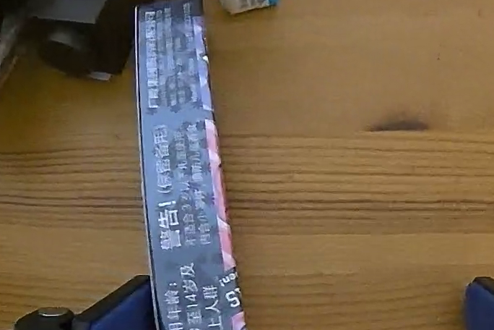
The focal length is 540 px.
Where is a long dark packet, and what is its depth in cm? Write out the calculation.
Location: (195, 172)
Edges: (146, 229), (227, 217)
Size in the image = √((227 - 146)² + (229 - 217)²) = 82 px
Physical size ≈ 2.3 cm
Depth = focal length × physical size / size in the image = 540 × 2.3 / 82 = 15.1 cm
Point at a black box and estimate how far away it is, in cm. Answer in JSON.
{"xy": [87, 6], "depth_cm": 16.1}
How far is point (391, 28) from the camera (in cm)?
21.2
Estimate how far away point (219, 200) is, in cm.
14.8
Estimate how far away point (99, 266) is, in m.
0.167
